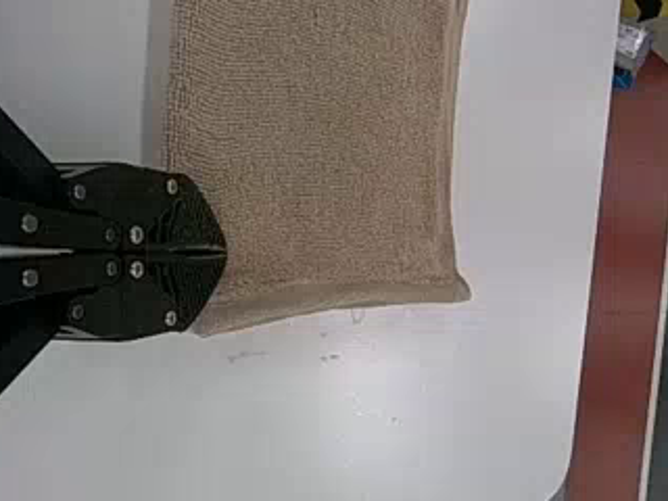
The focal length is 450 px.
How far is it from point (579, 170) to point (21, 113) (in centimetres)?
35.4

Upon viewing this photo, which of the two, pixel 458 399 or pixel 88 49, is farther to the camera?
pixel 458 399

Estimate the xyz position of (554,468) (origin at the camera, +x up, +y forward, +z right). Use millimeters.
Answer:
(-175, 349, 177)

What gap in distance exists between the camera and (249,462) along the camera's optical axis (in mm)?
217

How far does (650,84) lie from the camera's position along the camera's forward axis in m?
2.043

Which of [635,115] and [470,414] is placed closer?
[470,414]

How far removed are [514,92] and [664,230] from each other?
2.505 meters

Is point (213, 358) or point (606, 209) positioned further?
point (606, 209)

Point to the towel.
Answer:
(326, 157)

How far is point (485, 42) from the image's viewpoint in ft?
0.930

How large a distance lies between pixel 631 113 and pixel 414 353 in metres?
2.249

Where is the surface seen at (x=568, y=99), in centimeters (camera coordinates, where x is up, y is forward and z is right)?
(11.7, 33.4, 18.1)

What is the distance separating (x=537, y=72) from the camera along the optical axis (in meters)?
0.312

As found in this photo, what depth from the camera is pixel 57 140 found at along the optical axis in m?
0.175

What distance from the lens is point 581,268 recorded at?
1.160 ft

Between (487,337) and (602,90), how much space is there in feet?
0.764

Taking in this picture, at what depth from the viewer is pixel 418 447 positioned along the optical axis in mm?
270

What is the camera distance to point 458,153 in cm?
27.6
